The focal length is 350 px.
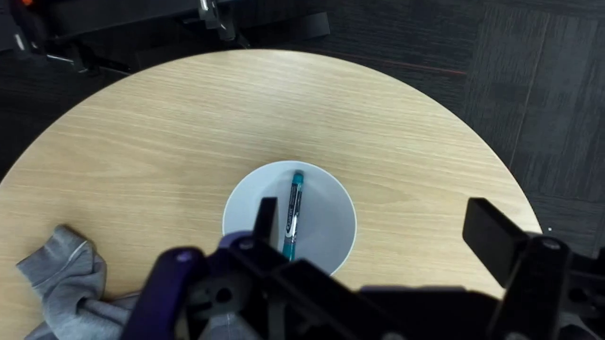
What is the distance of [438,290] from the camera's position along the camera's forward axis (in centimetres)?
9.6

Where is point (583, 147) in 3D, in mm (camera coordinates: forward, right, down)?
(1268, 1015, -88)

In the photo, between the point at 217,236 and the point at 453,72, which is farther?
the point at 453,72

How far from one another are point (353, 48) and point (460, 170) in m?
0.790

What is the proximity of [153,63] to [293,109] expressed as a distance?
861mm

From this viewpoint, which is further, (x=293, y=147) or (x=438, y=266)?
(x=438, y=266)

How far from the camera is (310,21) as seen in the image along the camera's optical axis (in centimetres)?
115.0

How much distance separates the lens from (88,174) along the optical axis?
475 millimetres

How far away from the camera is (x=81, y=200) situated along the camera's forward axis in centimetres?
48.0

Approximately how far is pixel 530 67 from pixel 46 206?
140.6 centimetres

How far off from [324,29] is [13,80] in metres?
1.064

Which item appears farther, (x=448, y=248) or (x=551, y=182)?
(x=551, y=182)

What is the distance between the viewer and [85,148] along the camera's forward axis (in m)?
0.470

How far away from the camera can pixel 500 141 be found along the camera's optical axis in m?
1.250

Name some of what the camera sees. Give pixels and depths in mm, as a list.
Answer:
- green marker (294,207): 489 mm
- grey bowl (328,217): 497 mm

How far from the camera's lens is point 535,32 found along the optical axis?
118.2cm

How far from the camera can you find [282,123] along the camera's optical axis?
48.1cm

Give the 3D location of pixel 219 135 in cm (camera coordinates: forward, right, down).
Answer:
(47.9, -11.9, -4.9)
